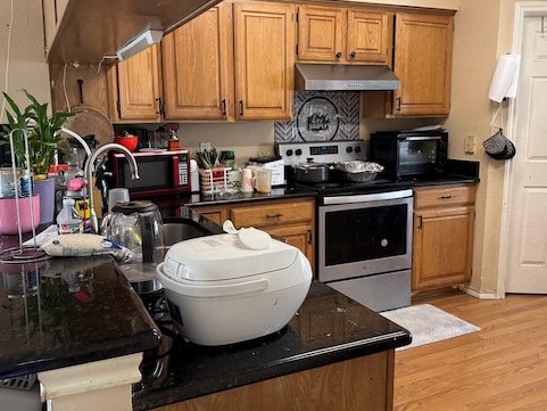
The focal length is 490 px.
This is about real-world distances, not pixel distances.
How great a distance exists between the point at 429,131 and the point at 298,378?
3.29 meters

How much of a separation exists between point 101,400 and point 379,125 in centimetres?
376

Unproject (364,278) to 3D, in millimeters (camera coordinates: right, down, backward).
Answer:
(643, 515, -3532)

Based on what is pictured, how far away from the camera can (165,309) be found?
1.24m

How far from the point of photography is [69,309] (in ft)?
2.79

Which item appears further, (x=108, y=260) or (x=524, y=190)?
(x=524, y=190)

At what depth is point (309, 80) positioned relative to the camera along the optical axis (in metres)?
3.39

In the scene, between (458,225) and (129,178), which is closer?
(129,178)

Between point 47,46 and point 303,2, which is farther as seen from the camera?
point 303,2

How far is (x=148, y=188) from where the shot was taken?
119 inches

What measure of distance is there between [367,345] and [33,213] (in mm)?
1004

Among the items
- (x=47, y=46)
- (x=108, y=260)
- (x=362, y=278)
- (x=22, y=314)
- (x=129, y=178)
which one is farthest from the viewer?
(x=362, y=278)

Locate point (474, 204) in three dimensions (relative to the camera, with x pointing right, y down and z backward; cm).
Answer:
(158, -1, -392)

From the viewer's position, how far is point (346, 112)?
4.05m

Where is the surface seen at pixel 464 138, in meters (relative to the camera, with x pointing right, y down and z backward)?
(1.52, -0.54, -3.98)

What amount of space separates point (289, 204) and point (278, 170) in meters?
0.40

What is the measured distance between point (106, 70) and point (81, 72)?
143 mm

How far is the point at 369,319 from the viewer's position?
1.18 m

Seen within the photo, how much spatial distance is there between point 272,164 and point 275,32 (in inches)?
35.6

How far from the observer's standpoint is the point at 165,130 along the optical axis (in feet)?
11.0

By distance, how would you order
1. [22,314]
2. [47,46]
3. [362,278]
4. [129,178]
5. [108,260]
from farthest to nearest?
1. [362,278]
2. [129,178]
3. [47,46]
4. [108,260]
5. [22,314]

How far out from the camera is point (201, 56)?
10.4 ft

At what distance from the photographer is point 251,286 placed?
3.12 feet
